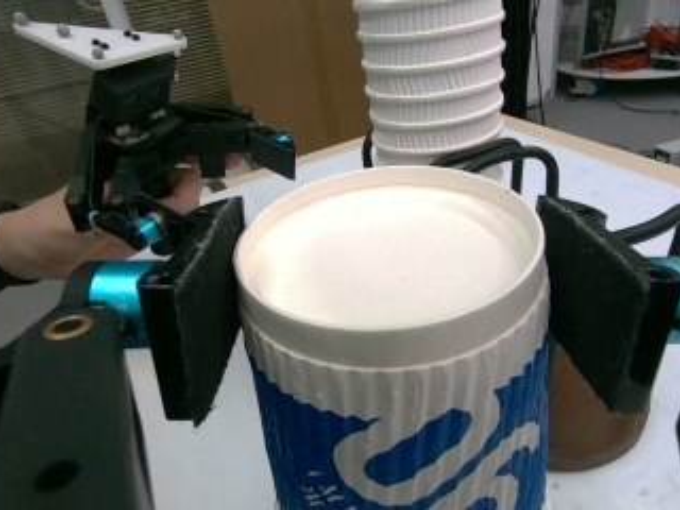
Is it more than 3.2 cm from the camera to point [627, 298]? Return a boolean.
True
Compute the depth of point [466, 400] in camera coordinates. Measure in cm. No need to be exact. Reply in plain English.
The estimated depth of point [466, 400] from the camera is 8 cm.
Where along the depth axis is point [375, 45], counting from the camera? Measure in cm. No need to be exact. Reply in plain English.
Point [375, 45] lies at roughly 24 cm from the camera.
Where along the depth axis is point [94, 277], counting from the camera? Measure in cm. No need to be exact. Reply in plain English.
Measured from the camera, point [94, 277] is 9 cm away.
